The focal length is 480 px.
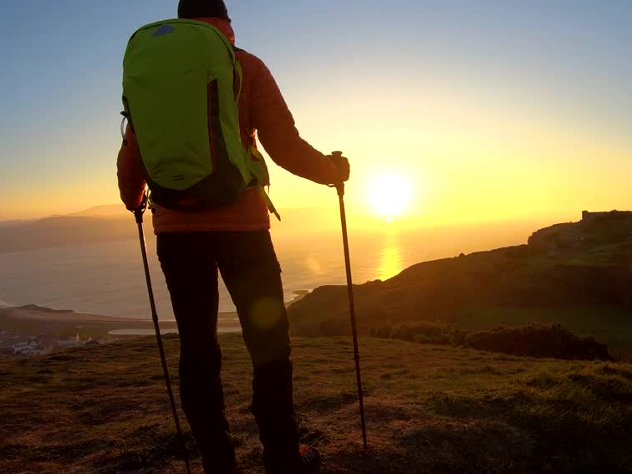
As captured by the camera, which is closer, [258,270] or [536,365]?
[258,270]

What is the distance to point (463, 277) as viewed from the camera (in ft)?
109

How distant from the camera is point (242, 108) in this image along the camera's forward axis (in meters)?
2.87

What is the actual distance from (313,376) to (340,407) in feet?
10.1

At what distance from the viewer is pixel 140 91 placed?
99.0 inches

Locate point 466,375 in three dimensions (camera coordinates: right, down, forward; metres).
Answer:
(2.62, 2.40, 8.17)

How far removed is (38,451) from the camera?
4856mm

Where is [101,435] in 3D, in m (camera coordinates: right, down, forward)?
(-2.23, 2.08, 5.14)

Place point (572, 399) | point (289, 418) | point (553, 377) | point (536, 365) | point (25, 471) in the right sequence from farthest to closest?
point (536, 365) → point (553, 377) → point (572, 399) → point (25, 471) → point (289, 418)

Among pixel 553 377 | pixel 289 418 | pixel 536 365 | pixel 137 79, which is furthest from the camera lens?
pixel 536 365

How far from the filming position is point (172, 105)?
2.46 m

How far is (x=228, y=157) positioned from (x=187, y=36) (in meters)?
0.68

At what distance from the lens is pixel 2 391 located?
8.93m

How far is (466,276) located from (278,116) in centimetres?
3256

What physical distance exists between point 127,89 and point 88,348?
1401 centimetres

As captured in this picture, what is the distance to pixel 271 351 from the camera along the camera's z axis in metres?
2.92

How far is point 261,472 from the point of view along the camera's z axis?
3606 mm

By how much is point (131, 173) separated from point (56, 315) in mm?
58370

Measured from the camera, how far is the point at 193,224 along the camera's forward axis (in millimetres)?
2695

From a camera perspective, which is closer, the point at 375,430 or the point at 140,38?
the point at 140,38

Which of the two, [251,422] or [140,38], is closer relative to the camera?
[140,38]

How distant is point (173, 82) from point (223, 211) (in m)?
0.72

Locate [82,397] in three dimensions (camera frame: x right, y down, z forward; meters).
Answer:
(-3.63, 2.50, 7.67)
